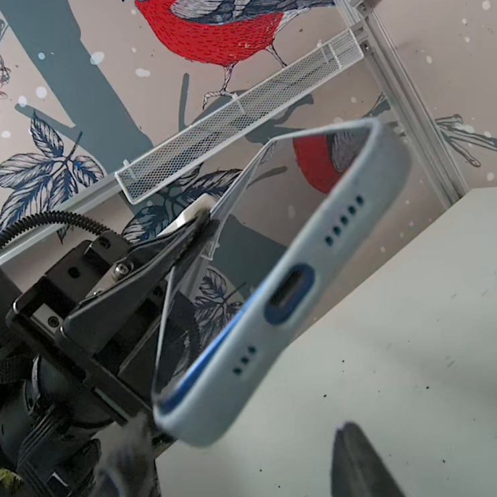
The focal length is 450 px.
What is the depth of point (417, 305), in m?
0.620
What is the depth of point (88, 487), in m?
0.287
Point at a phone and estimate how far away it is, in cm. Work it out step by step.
Position in the image: (213, 359)
Edges: (154, 409), (365, 119)
Size in pixels = sqrt((365 - 154)^2 + (409 - 119)^2) = 359 px
Real size: about 7.0 cm
Distance = focal length * real size / size in pixels = 450 * 7.0 / 359 = 8.8 cm
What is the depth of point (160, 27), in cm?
78.1
